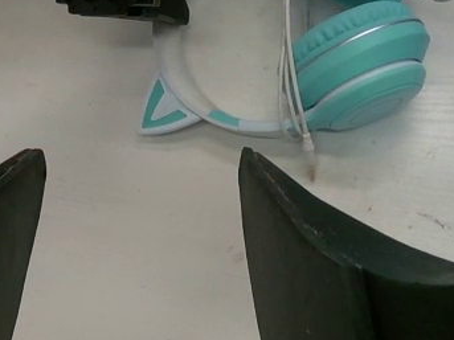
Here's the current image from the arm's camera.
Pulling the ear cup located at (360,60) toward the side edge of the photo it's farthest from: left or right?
left
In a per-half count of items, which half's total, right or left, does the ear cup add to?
right
